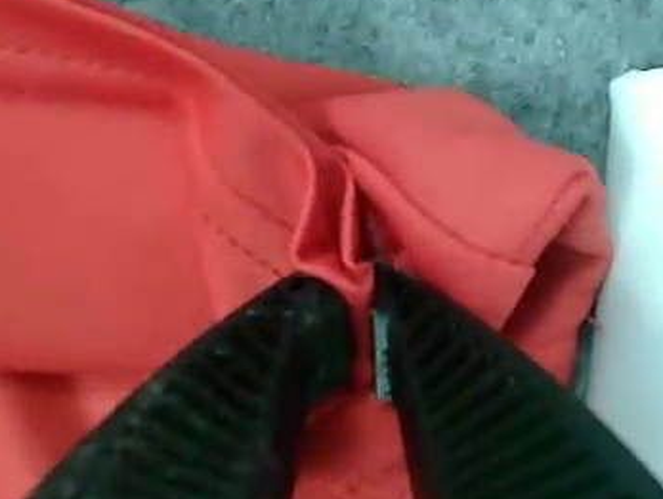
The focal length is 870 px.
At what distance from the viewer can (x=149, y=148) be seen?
12.5 cm

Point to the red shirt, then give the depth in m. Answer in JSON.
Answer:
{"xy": [21, 205], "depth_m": 0.128}

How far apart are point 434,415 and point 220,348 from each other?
2.8 cm

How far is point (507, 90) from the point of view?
0.437 feet

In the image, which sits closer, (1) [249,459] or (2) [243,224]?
(1) [249,459]

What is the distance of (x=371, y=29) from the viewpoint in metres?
0.132

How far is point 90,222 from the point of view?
0.128m

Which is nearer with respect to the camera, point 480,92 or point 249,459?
point 249,459

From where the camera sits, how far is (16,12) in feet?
0.382

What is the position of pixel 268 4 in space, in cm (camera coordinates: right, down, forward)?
(-1.0, -3.8, 13.2)

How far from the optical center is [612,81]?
0.132m

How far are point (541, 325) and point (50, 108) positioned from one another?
0.251ft

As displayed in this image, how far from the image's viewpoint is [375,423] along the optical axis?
129 mm

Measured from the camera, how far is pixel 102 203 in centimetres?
12.8

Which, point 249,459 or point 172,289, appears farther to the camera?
point 172,289

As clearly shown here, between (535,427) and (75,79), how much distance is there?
77 mm

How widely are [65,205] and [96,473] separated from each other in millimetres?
47

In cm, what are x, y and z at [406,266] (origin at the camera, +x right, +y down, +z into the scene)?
(1.0, 0.2, 12.1)
